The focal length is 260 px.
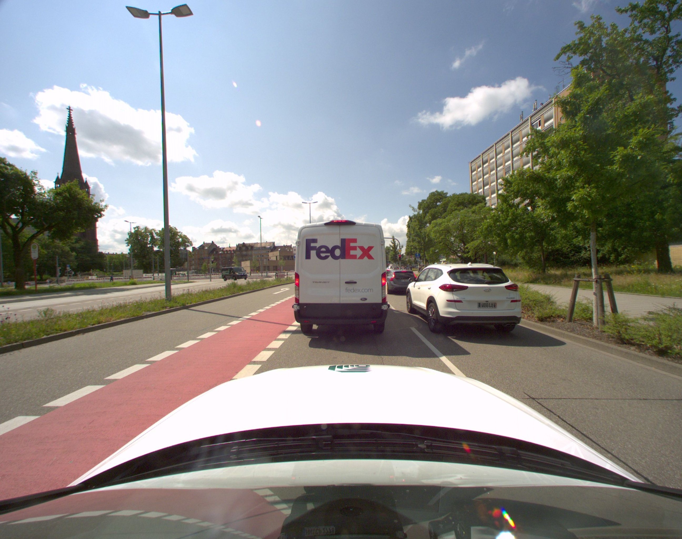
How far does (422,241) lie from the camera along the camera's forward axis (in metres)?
20.0

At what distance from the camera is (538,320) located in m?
6.72

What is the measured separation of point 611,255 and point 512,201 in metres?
14.1

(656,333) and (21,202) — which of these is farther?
(21,202)

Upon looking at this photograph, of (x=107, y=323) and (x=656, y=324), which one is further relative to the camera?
(x=107, y=323)

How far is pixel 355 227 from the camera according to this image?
17.6 ft

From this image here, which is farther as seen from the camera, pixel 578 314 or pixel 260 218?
pixel 260 218

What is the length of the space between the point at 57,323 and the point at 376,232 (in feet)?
24.9

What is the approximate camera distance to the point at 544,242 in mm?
18601

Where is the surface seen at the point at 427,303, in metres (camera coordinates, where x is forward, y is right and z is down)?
(6.53, 2.09, 0.89)

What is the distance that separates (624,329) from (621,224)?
13386 millimetres

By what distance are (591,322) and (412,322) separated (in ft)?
13.3

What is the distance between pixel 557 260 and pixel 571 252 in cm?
142

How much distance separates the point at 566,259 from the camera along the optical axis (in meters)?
25.7

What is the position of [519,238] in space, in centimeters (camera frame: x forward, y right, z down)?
(1610, 1098, -186)

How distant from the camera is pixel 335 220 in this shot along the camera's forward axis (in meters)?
5.38

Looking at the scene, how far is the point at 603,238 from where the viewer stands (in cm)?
1492

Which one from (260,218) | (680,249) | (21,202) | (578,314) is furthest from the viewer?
(260,218)

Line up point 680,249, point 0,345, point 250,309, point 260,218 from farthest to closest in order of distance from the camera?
point 260,218
point 680,249
point 250,309
point 0,345

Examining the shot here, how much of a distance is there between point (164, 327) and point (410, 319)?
682cm

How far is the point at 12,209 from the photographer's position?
2066 cm

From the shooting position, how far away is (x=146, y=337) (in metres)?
5.88

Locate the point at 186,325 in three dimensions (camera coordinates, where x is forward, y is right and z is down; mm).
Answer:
(7090, -4430, 1565)
